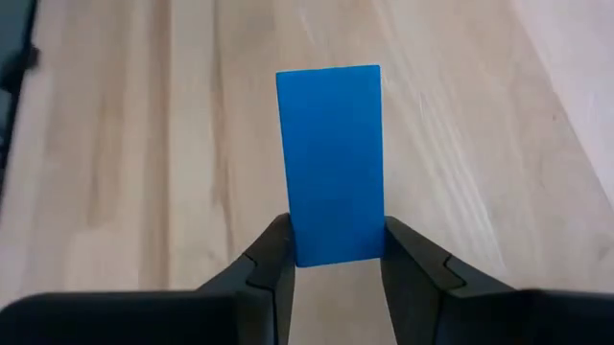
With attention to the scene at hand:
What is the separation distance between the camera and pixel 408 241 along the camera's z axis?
0.083m

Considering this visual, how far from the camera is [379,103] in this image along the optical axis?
3.58 inches

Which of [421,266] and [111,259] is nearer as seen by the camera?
[421,266]

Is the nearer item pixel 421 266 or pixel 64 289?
pixel 421 266

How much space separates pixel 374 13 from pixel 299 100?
145 mm

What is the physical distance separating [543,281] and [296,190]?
120mm

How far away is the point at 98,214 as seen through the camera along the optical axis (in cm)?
23.2

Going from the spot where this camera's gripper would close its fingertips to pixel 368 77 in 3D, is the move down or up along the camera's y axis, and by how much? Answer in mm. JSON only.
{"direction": "up", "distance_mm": 46}

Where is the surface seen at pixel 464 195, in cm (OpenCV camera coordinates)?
(7.8, 1.1, 15.4)

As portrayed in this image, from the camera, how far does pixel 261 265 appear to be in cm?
6.9

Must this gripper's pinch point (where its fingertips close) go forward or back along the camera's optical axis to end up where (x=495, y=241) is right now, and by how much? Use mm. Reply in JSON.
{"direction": "forward", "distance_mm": 35}

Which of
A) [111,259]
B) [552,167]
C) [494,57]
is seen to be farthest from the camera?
[111,259]

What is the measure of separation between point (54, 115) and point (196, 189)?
187 millimetres

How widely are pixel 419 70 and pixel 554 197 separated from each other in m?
0.094

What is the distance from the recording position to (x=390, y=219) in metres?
0.101

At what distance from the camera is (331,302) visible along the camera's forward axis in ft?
0.526

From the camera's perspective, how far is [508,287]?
60 mm

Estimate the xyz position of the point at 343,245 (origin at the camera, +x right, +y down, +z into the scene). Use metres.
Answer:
(0.011, 0.023, 0.100)

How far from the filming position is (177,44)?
0.254 metres

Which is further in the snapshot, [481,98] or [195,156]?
[195,156]

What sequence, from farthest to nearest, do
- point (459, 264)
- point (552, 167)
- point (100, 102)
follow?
1. point (100, 102)
2. point (552, 167)
3. point (459, 264)

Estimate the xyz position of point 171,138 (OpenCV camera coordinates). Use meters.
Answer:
(-0.100, -0.026, 0.228)

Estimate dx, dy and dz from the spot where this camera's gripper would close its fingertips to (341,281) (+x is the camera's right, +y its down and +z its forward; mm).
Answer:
(7, 38, 53)

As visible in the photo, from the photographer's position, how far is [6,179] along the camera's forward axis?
281 millimetres

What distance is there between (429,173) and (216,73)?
16.6cm

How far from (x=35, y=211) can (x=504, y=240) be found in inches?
13.27

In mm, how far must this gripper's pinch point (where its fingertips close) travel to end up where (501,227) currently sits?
87
